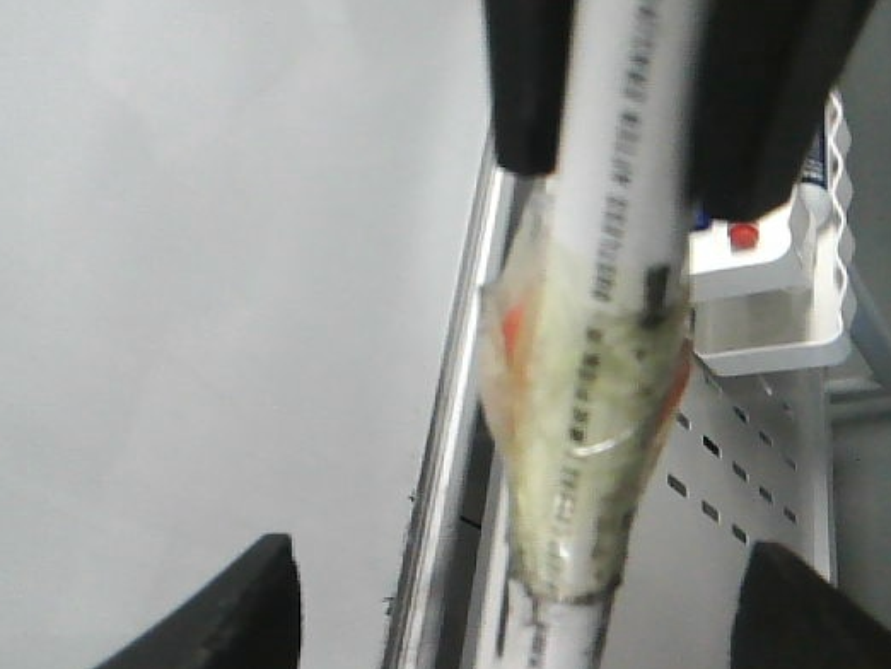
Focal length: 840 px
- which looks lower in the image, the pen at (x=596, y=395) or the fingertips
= the fingertips
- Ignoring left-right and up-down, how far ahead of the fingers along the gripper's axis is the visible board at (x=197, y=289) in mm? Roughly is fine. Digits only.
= 115
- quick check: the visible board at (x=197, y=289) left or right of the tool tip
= left
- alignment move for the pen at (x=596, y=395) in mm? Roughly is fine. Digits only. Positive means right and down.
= 8, -36
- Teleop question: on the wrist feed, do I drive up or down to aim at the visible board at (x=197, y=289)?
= up
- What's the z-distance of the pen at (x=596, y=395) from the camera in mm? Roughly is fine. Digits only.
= 90
